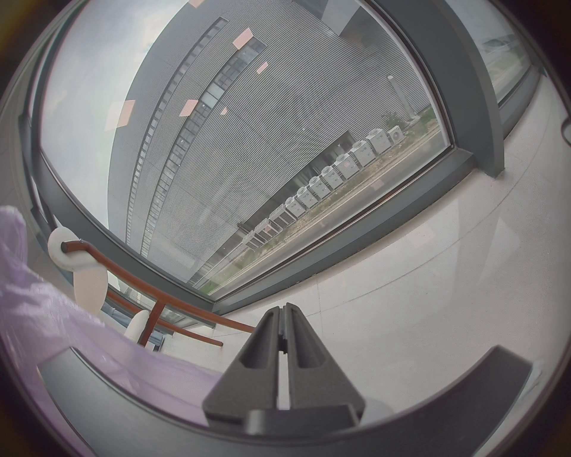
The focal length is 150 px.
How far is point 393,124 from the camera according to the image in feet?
0.934

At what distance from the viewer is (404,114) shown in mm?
261
